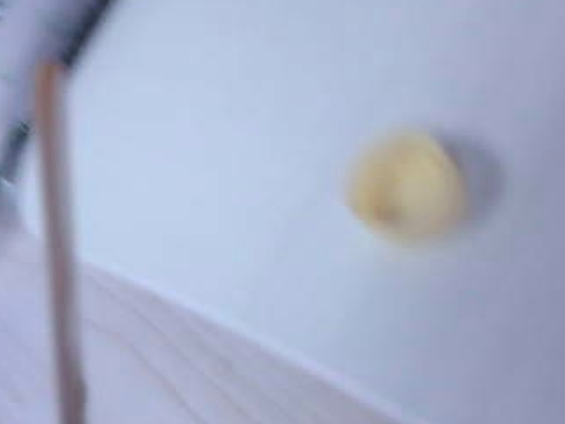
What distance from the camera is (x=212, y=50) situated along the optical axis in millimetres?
311

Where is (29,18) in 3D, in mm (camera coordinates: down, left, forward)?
(-118, 154, 469)

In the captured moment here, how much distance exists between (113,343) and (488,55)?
217 millimetres

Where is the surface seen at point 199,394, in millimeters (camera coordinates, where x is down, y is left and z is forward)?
(74, 34, 331)

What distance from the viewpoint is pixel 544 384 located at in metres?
0.20

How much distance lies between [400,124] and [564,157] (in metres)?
0.05

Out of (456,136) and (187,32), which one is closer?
(456,136)

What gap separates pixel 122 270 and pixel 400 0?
13.9 cm

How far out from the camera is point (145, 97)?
326mm

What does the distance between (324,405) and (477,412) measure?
0.321ft

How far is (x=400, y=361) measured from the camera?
225 mm

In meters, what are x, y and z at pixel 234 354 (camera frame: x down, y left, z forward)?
(0.057, 0.019, 0.329)

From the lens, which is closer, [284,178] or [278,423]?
[284,178]

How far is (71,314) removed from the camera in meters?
0.39

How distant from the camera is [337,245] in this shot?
24.7cm

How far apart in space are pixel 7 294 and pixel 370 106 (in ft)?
0.85

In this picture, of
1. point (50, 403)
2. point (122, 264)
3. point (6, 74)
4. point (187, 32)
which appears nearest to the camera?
point (122, 264)

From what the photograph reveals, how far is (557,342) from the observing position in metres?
0.20

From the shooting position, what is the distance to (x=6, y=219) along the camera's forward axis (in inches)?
17.96

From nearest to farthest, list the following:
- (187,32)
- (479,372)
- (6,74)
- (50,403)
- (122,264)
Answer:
(479,372)
(122,264)
(187,32)
(50,403)
(6,74)

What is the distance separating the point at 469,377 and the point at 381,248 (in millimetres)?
44

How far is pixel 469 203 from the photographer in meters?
0.23

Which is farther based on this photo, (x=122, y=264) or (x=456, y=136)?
(x=122, y=264)
